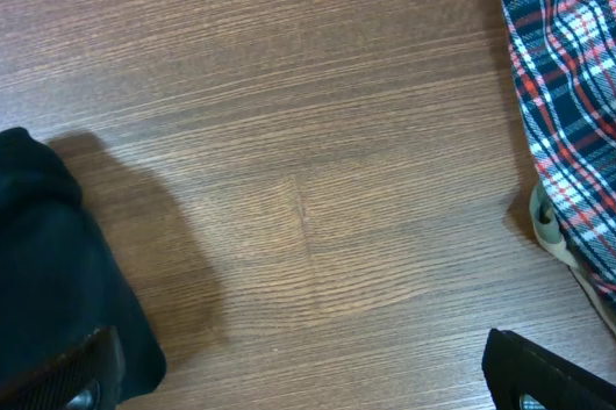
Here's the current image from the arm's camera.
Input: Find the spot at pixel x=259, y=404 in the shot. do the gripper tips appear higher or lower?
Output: In the shot, the gripper tips appear higher than the spot at pixel x=259, y=404.
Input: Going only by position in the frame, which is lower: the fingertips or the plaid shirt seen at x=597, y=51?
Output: In the frame, the fingertips appear lower than the plaid shirt seen at x=597, y=51.
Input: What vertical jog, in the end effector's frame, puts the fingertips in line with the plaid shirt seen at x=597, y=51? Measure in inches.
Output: The gripper should go 2.5 in up.
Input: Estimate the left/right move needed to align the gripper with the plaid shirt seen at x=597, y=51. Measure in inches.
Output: Around 7.3 in right.
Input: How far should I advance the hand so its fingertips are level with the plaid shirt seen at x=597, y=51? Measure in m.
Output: 0.193 m in the pointing direction.
